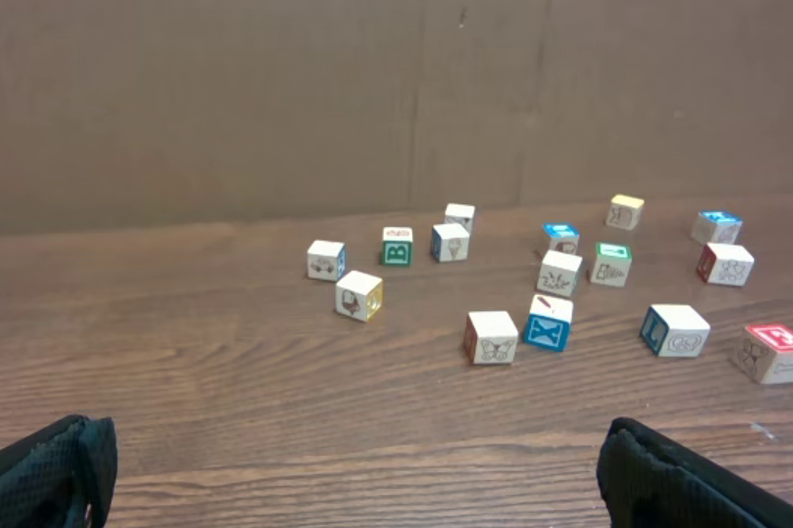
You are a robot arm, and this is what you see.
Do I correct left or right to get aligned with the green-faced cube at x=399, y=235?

right

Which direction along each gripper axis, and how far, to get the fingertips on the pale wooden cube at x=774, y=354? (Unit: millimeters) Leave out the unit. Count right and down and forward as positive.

+300, +125, +204

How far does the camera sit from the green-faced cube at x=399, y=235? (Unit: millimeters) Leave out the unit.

497

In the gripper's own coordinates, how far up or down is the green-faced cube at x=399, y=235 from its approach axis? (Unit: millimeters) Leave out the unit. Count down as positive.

+113

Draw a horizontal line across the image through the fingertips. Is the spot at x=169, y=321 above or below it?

Above.

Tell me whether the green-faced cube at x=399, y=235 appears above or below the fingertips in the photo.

Above.

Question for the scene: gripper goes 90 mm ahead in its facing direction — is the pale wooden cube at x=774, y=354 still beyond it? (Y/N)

Y.

